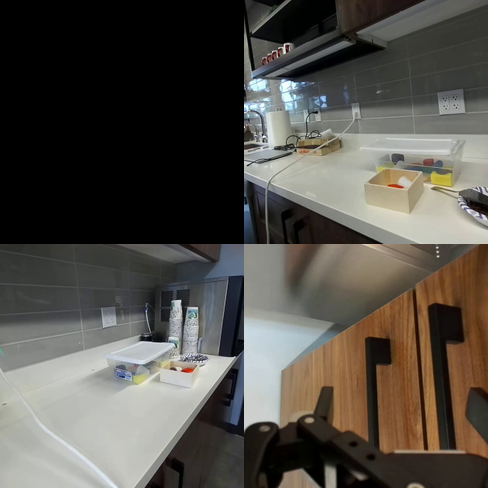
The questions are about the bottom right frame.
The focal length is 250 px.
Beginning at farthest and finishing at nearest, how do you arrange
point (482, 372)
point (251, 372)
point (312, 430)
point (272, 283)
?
point (251, 372), point (272, 283), point (482, 372), point (312, 430)

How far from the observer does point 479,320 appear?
0.719ft

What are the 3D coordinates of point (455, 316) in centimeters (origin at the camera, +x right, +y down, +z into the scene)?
(8.0, -4.4, 22.8)

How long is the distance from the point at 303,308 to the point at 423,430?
0.54 metres

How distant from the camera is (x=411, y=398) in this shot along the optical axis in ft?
0.92

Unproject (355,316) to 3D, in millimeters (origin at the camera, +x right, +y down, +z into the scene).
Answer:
(-34, -151, 757)

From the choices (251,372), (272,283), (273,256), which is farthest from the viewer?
(251,372)

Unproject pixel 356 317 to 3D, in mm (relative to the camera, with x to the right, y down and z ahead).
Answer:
(-31, -148, 769)

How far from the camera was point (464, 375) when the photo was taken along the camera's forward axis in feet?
0.74

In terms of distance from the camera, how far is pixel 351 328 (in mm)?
411

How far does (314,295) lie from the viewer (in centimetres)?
62.3

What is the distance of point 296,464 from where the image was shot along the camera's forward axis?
0.11 meters

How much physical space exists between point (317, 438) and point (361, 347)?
0.940 feet

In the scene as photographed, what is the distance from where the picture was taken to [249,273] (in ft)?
1.70

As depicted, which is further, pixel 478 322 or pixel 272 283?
pixel 272 283

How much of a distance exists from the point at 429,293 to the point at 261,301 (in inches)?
20.05

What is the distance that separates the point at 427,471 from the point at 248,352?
0.76 meters

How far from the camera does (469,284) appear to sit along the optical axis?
0.756 feet

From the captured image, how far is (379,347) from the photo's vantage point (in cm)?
31.1

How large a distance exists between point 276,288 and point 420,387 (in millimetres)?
458

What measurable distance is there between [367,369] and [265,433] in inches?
8.13

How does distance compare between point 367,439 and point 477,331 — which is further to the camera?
point 367,439
